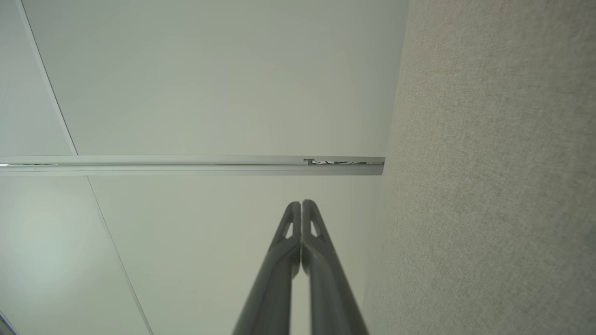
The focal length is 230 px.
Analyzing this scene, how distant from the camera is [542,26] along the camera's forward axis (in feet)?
0.42

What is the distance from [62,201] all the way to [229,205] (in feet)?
1.88

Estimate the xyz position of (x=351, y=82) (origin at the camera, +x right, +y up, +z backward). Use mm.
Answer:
(146, 286, -638)

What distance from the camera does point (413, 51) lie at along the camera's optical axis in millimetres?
322

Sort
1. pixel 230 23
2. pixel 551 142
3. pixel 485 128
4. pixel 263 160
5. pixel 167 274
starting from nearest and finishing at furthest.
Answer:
pixel 551 142 → pixel 485 128 → pixel 230 23 → pixel 263 160 → pixel 167 274

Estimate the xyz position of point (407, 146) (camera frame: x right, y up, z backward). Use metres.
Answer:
(0.154, 0.056, -0.325)

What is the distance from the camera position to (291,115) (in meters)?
0.68

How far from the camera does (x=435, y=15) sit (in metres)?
0.26

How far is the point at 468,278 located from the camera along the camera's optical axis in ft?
0.60

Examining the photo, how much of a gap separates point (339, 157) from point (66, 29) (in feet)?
2.73

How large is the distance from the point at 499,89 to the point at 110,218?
104.9 centimetres

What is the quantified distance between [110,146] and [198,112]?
0.31m

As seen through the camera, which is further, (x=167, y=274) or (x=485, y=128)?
(x=167, y=274)

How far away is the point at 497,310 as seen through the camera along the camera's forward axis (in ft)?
0.51

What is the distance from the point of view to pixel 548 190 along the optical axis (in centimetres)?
12.5

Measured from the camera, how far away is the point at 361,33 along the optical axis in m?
0.59

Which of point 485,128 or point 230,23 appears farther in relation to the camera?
point 230,23

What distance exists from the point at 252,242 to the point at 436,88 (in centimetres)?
74.2

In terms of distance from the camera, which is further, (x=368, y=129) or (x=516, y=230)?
(x=368, y=129)

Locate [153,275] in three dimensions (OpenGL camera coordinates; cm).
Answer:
(-57.0, -35.3, -89.6)

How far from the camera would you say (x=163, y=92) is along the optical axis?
64.7 cm

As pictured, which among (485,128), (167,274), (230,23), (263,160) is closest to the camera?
(485,128)

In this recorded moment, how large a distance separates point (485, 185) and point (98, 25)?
888 mm
